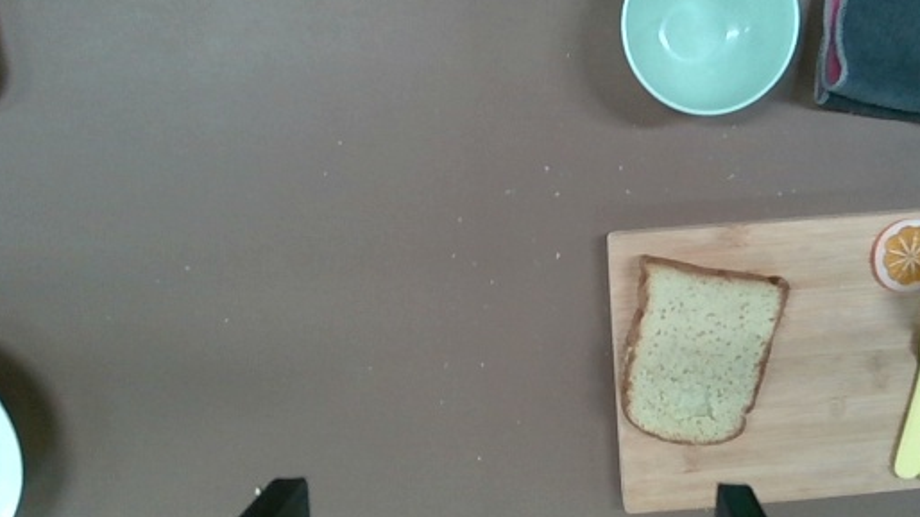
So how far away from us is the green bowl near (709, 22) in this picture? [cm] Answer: About 50.1 centimeters.
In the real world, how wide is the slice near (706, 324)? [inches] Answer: Just about 4.3 inches.
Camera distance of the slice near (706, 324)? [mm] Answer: 524 millimeters or so.
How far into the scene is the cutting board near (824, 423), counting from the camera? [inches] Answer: Looks like 22.4 inches.
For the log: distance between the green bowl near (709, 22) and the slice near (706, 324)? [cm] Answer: 22.3 centimeters or so.
